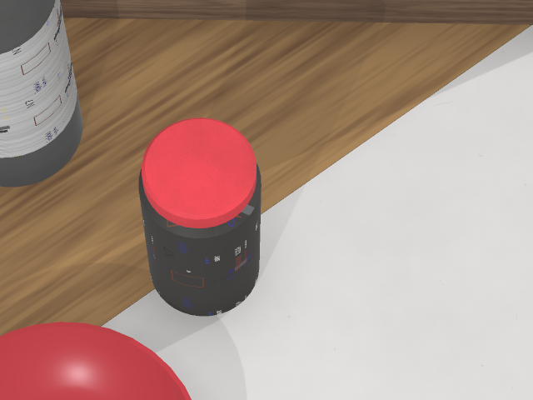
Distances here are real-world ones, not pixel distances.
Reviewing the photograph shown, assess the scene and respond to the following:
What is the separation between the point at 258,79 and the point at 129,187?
0.382 ft

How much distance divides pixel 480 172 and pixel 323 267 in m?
0.124

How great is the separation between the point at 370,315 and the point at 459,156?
0.128 m

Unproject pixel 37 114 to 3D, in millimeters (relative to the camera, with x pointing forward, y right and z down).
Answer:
(901, -137, -51)

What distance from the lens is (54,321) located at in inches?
36.46

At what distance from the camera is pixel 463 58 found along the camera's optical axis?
3.331ft

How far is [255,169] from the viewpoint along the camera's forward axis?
82.1 cm

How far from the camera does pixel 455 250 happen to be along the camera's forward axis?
0.952 meters

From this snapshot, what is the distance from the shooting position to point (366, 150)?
0.984 metres

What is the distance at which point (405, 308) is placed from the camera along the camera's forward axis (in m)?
0.934

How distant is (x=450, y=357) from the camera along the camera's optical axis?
92.0cm

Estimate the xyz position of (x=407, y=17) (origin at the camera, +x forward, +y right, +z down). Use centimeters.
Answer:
(102.1, 9.6, -12.4)

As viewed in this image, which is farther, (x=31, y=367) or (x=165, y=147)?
(x=31, y=367)

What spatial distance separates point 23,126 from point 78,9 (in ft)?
0.467

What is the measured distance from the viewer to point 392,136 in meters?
0.989

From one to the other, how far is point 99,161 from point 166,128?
0.157 m

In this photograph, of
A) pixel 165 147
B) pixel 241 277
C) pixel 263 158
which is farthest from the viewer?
pixel 263 158

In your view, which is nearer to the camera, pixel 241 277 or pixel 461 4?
pixel 241 277

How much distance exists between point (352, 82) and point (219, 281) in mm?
198

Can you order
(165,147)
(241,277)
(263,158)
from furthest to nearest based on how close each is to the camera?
(263,158) > (241,277) > (165,147)

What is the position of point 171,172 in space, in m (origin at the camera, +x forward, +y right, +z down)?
(0.818, -0.051, -0.015)

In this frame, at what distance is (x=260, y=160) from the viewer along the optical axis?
978 millimetres
